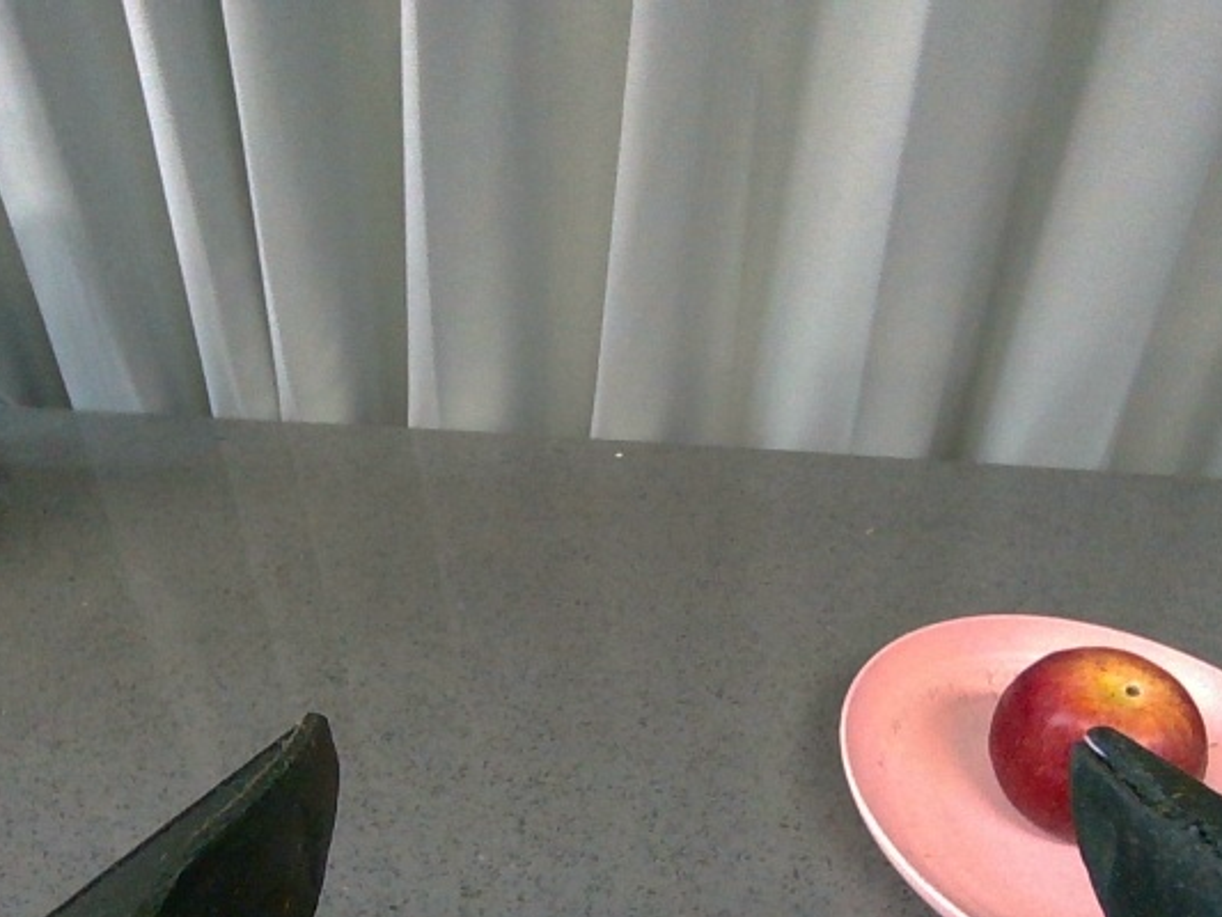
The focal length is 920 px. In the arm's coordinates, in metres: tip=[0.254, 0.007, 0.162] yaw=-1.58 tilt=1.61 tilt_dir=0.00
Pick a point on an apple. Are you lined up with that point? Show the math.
Apple: at (1078, 688)
Where the gripper would land if lowered straight down: below the picture
Gap right in the picture ≈ 0.181 m
Gap up in the picture ≈ 0.218 m
Picture right, in the arm's axes = (cos(yaw), sin(yaw)) = (cos(-1.58), sin(-1.58)) = (-0.009, -1.000)
Picture up, in the arm's axes = (-sin(yaw), cos(yaw)) = (1.000, -0.009)
Move = gap right × picture right + gap up × picture up = 0.181 × (-0.009, -1.000) + 0.218 × (1.000, -0.009) = (0.216, -0.183) m
New position = tip + move = (0.254, 0.007) + (0.216, -0.183) = (0.470, -0.176) m
Distance to move = √(0.216² + (-0.183)²) = 0.283 m
Lined up (within 0.02 m)? 0.283 ≥ 0.02, so no
